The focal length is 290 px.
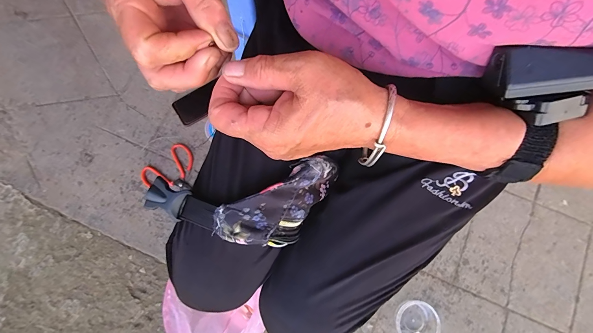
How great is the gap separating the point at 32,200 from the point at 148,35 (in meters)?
0.79

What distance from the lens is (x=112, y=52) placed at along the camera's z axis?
796 mm

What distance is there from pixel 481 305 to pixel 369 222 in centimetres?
58.0

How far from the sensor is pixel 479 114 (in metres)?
0.19

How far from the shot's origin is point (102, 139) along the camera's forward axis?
29.14 inches

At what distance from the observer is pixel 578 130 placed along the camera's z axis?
7.05 inches

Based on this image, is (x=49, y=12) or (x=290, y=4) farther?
(x=49, y=12)

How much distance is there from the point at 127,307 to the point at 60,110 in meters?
0.54

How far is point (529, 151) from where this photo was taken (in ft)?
0.61

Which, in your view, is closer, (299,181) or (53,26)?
(299,181)

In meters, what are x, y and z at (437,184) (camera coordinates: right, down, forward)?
(0.134, 0.017, 0.272)

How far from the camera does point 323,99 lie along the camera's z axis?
0.578 feet

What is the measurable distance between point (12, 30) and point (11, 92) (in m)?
0.22

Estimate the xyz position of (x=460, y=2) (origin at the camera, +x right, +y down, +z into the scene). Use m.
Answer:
(0.088, -0.088, 0.154)

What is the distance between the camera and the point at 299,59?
0.576 feet

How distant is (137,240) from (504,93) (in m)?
0.75

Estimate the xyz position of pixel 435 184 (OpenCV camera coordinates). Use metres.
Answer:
(0.132, 0.017, 0.272)

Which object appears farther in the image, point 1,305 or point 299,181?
point 1,305

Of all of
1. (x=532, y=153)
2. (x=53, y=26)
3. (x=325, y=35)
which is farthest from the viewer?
(x=53, y=26)

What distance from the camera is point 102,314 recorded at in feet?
2.12

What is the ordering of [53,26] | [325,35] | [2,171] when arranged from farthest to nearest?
1. [53,26]
2. [2,171]
3. [325,35]

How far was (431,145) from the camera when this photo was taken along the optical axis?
0.630ft

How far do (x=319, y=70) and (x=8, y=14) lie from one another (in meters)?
1.17
